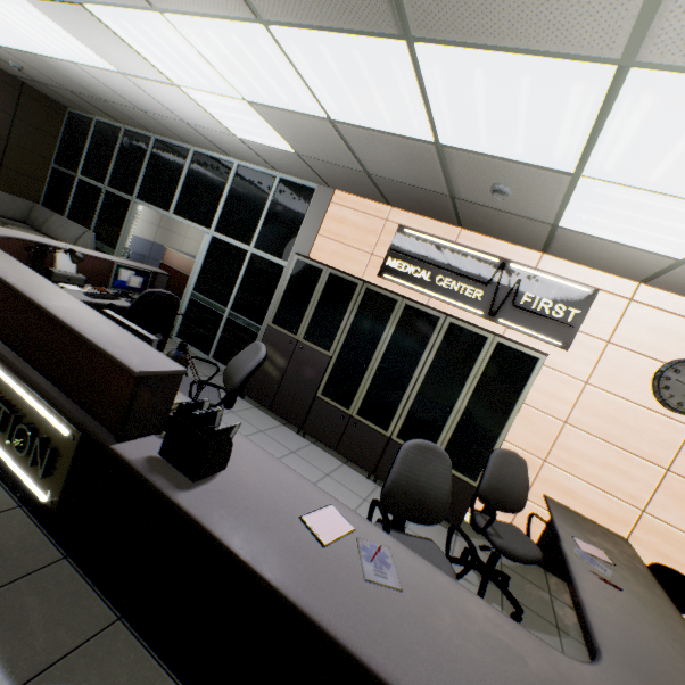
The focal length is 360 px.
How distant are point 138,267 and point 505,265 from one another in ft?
15.4

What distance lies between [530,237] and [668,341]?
178 cm

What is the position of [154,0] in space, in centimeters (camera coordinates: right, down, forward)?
(-130, -235, 253)

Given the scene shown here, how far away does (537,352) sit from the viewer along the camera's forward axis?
3.77 meters

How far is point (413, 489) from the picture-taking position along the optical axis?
8.49 feet

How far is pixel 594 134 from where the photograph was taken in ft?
6.64

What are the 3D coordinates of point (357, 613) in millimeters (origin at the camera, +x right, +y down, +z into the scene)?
(64, 1131, 1503)

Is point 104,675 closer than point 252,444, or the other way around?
point 104,675

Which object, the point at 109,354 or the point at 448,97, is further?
the point at 448,97

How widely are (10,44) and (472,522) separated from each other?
8325 mm

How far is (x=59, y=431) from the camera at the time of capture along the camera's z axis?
2135 mm

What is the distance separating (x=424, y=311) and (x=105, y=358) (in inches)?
127

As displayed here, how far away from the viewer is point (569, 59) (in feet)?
5.36

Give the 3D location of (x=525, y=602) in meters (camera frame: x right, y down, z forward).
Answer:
(1.70, 2.43, 3.38)

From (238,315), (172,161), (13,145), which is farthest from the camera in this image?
(13,145)

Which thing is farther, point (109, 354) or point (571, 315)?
point (571, 315)

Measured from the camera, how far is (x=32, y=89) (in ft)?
24.3

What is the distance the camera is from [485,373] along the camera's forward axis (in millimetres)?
3971

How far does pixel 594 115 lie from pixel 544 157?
537 mm

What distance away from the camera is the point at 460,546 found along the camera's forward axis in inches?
151

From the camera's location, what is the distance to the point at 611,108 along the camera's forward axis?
180 cm

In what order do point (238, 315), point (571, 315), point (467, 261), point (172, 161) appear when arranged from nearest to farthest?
point (571, 315)
point (467, 261)
point (238, 315)
point (172, 161)

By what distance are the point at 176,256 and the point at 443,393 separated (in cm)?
883
